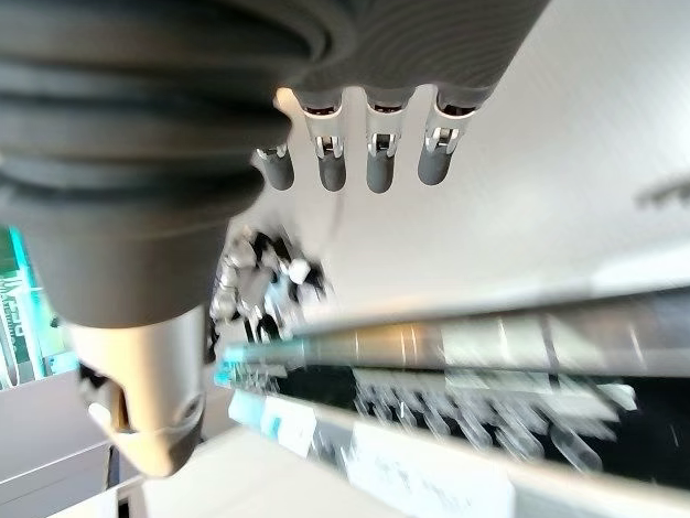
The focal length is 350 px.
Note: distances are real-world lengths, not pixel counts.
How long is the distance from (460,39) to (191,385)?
0.426ft

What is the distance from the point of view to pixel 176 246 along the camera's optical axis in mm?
81

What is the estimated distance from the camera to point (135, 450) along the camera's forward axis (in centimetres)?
13.5

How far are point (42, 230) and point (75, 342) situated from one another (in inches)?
2.05

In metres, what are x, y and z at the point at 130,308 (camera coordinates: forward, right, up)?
(0.088, -0.055, -0.013)

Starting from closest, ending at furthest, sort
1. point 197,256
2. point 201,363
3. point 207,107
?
point 207,107, point 197,256, point 201,363

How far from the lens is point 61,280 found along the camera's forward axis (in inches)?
3.19

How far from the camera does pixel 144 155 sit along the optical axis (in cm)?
6.2

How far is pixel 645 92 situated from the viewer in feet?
0.757

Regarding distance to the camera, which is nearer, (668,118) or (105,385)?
(105,385)

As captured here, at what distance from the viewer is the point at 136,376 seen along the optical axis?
0.356ft

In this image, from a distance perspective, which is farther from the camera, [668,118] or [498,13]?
[668,118]

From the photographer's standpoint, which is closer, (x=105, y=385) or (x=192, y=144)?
(x=192, y=144)

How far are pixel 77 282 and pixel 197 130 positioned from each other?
2.01 inches

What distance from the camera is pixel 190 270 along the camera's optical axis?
3.50 inches

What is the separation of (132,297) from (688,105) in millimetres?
310

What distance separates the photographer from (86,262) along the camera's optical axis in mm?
77

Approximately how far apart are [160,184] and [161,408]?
93 mm

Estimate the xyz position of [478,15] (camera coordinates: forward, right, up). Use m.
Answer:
(0.066, 0.024, 0.044)

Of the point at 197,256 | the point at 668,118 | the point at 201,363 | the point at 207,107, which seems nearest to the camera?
the point at 207,107

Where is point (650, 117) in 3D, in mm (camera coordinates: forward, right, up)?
(232, 194, 90)

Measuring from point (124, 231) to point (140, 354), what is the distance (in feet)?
0.166

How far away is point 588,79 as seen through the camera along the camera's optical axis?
24.8 centimetres
